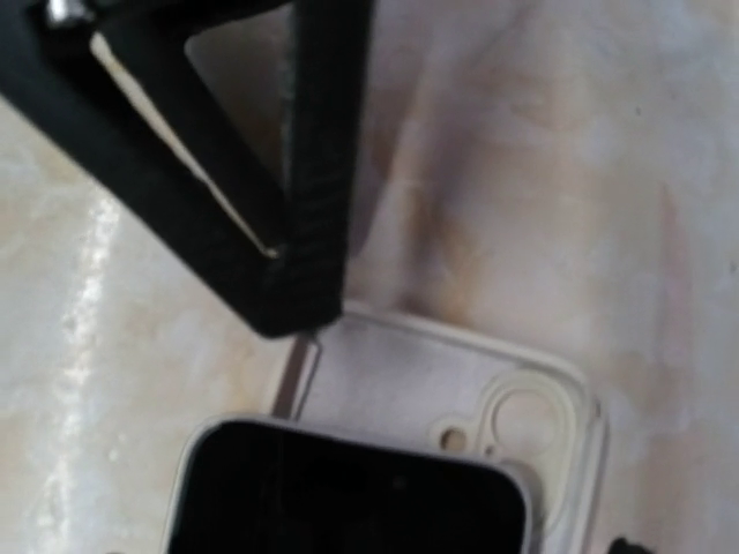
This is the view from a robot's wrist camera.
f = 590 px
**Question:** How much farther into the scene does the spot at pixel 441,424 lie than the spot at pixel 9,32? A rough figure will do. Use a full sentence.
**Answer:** Relative to the camera, the spot at pixel 441,424 is deeper than the spot at pixel 9,32 by 0.07 m.

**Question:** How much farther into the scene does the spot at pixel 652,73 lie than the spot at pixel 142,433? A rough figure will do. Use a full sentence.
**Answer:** Relative to the camera, the spot at pixel 652,73 is deeper than the spot at pixel 142,433 by 0.04 m.

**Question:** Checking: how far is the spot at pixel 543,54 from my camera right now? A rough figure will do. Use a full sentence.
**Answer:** Looking through the camera, the spot at pixel 543,54 is about 0.17 m away.

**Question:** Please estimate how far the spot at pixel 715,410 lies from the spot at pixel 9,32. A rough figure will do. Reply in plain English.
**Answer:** Straight-line distance, the spot at pixel 715,410 to the spot at pixel 9,32: 0.17 m.

